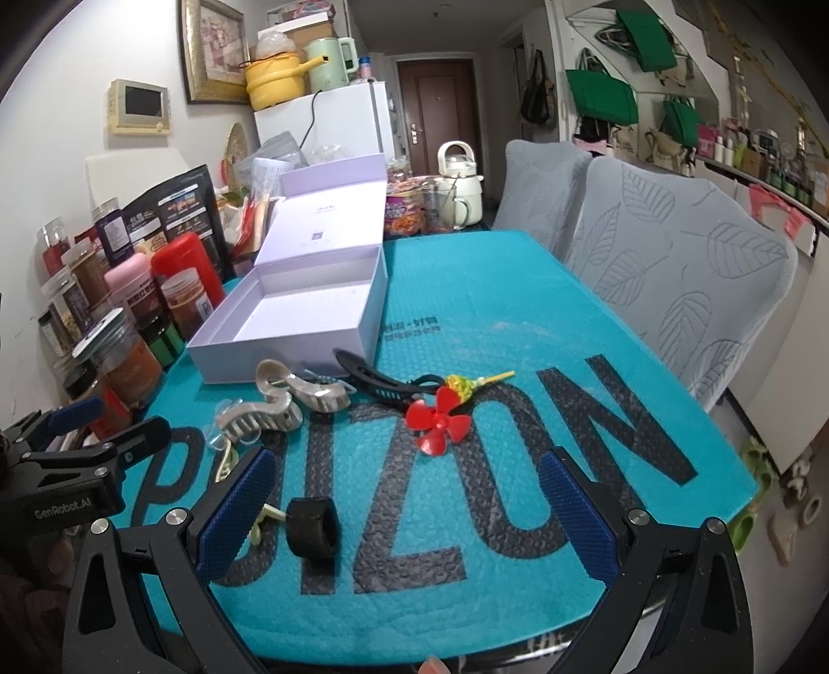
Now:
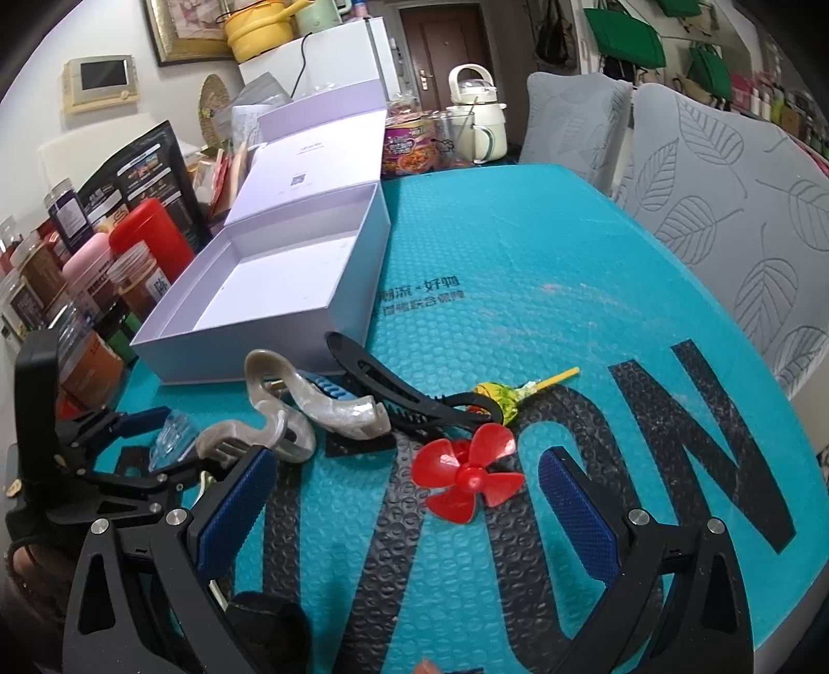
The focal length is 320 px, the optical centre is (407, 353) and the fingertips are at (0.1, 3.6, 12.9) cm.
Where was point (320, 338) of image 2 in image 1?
[331, 353]
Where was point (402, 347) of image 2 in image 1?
[400, 360]
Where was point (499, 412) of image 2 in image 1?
[460, 388]
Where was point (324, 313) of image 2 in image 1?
[344, 335]
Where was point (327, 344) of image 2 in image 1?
[336, 357]
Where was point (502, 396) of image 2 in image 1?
[461, 382]
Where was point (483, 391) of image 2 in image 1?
[448, 381]
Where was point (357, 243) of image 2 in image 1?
[370, 293]
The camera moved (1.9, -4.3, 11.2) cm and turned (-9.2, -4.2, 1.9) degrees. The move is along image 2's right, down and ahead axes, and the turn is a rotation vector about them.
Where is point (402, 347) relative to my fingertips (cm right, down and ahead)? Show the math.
Same point in image 1: (400, 360)
Lens distortion: small
Corrected for the turn = (400, 360) rotated by (9.2, 4.2, -1.9) degrees = (423, 308)
Shift in y = 308 - 347 = -39 px
Pixels from centre = 308 - 353 = -45 px
Depth = (focal length × move down - pixels from centre × move ahead) / shift = (320 × (-4.3) - (-45) × 11.2) / (-39) = (-1376 - (-504)) / (-39) = -872 / (-39) = 22.4 cm
Right of the camera = (x - centre x) × depth / focal length = (402 - 407) × 22.4 / 320 = -0.3 cm
Down from the camera = (y - centre y) × depth / focal length = (347 - 353) × 22.4 / 320 = -0.4 cm
From the fingertips = (right, down, depth) - fingertips = (-0.3, -0.4, 22.4) - (0.1, 3.6, 12.9) = (-0.4, -4.0, 9.5) cm
Between the fingers? no
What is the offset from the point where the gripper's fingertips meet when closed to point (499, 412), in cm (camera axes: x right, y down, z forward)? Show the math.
Same point in image 1: (460, 388)
Lens distortion: small
Corrected for the turn = (460, 388) rotated by (9.2, 4.2, -1.9) degrees = (485, 334)
Shift in y = 334 - 412 = -78 px
Pixels from centre = 334 - 353 = -19 px
Depth = (focal length × move down - pixels from centre × move ahead) / shift = (320 × (-4.3) - (-19) × 11.2) / (-78) = (-1376 - (-212.8)) / (-78) = -1163.2 / (-78) = 14.9 cm
Right of the camera ≈ 4.5 cm
Down from the camera ≈ 2.9 cm
From the fingertips = (right, down, depth) - fingertips = (4.5, 2.9, 14.9) - (0.1, 3.6, 12.9) = (4.4, -0.7, 2.0) cm
Between the fingers? no
